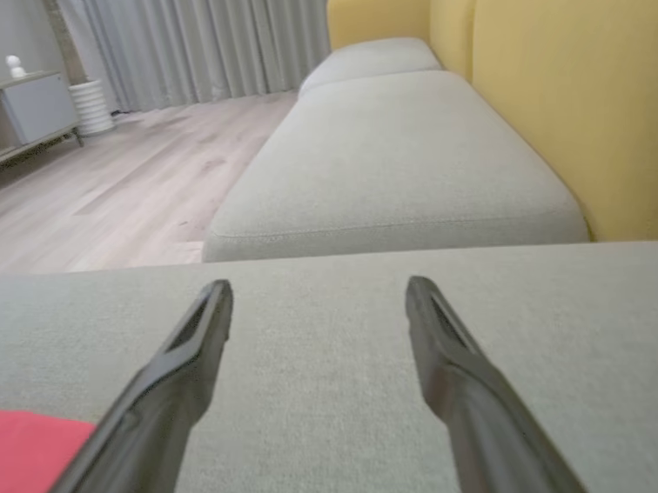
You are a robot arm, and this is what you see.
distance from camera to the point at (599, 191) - 58 centimeters
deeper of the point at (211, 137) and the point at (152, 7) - the point at (152, 7)
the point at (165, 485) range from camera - 6 centimeters
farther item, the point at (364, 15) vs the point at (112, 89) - the point at (112, 89)
